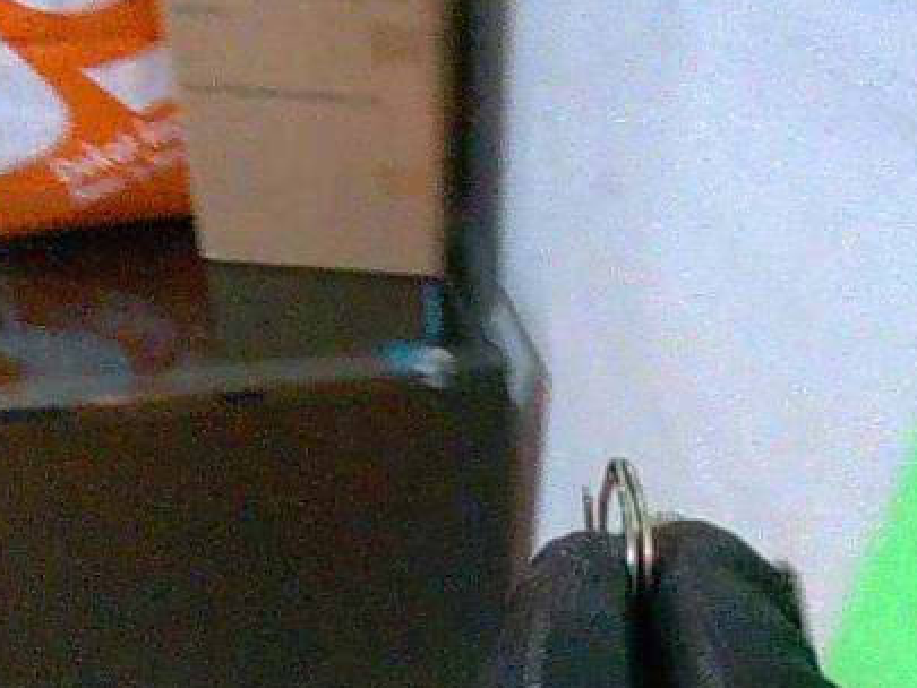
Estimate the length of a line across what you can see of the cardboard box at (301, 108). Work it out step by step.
True size ≈ 15.9 cm
Opposite edges: (182, 108), (447, 108)
Size in pixels = 447 − 182 = 265 px
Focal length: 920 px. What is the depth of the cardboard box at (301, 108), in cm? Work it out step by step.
Distance from the camera = focal length × true size ÷ size in pixels = 920 × 15.9 ÷ 265 = 55.2 cm
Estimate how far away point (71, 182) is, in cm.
58.8
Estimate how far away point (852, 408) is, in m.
0.245
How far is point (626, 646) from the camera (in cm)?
7.3
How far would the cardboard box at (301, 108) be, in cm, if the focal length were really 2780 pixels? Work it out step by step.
Distance from the camera = focal length × true size ÷ size in pixels = 2780 × 15.9 ÷ 265 = 166.8 cm
